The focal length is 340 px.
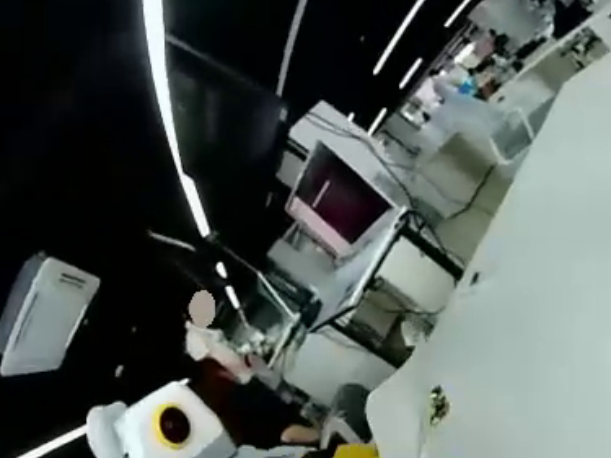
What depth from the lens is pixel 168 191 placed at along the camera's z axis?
3301mm

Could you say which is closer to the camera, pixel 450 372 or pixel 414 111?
pixel 450 372

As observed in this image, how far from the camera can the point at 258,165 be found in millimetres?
793

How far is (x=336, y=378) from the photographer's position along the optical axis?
5.369ft

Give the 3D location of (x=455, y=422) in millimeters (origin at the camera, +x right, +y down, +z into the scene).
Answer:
(144, 194, 280)

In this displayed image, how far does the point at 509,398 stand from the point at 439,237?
3.625m

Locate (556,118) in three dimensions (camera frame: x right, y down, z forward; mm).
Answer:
(565, -307, 642)

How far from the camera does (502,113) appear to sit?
1.767 meters

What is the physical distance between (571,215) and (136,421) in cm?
47.8

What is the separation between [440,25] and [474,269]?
5.622 meters

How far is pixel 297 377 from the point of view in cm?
164.1

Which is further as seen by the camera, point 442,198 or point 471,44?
point 471,44

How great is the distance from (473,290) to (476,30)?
5.513 m

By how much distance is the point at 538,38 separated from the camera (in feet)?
7.328

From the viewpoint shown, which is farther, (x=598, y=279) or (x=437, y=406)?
(x=437, y=406)

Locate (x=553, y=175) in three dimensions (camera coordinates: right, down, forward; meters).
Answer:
(0.392, -0.110, 0.457)

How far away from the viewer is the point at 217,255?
1.673m

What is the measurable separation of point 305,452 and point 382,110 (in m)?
5.755

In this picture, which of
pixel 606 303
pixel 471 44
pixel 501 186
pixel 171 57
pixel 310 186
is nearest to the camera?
pixel 606 303

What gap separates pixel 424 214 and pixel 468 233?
1.225 metres

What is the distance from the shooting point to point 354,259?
844 millimetres

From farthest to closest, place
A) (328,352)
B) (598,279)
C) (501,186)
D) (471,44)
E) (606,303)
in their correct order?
1. (471,44)
2. (501,186)
3. (328,352)
4. (598,279)
5. (606,303)

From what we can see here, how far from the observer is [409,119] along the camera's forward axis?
5.147m
